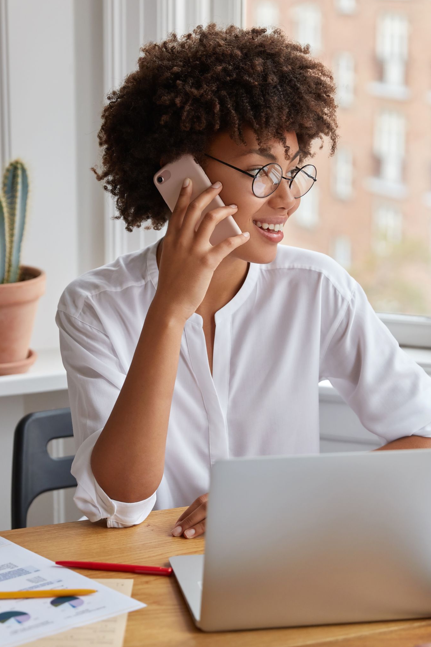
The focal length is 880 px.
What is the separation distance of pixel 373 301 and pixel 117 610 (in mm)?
1700

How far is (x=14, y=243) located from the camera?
2.16 metres

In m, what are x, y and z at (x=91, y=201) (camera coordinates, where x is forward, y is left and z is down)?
(2.45, 0.34, -0.34)

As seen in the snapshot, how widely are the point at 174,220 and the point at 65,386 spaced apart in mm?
900

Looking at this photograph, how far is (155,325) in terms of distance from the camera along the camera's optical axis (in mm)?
1388

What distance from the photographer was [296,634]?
0.94 m

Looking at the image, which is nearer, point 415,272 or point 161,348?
point 161,348

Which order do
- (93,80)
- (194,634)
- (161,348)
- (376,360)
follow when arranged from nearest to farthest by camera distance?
1. (194,634)
2. (161,348)
3. (376,360)
4. (93,80)

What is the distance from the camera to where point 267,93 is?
1.46m

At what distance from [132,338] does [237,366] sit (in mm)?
202

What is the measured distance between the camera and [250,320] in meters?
1.64

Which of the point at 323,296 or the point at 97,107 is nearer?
the point at 323,296

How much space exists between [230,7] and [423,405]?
1.37m

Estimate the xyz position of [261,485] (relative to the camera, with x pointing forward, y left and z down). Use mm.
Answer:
(879, -47, 164)

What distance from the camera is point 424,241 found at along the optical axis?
2453 mm

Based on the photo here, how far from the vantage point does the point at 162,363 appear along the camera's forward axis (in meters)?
1.37

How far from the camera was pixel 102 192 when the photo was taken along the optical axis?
244 centimetres

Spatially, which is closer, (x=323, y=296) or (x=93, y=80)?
(x=323, y=296)

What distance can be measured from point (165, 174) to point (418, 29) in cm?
115

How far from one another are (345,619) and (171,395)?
0.51 m

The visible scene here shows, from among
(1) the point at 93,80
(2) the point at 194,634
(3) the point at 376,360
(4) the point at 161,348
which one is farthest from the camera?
(1) the point at 93,80

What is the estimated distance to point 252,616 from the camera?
3.09 ft

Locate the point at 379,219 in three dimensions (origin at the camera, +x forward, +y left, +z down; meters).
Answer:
(2.54, -0.47, -0.30)
